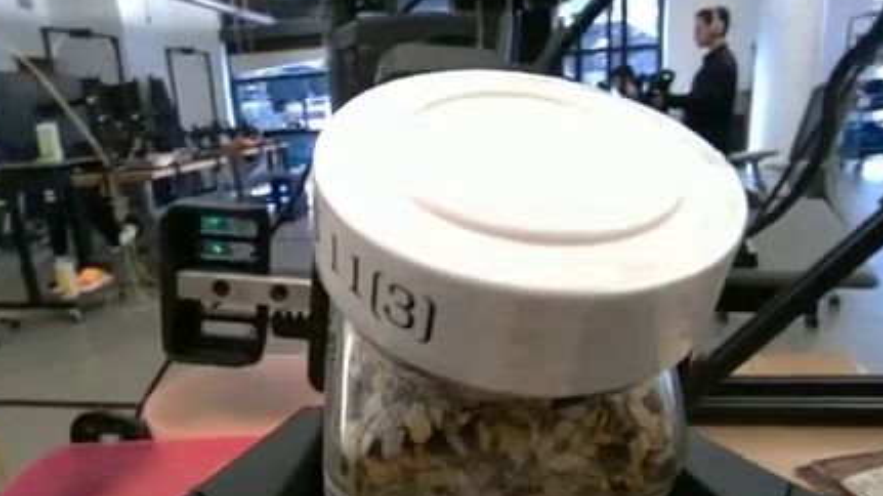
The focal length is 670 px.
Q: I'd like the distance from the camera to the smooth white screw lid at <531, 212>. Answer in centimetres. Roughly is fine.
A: About 7 cm.
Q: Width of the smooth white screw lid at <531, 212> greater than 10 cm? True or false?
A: false
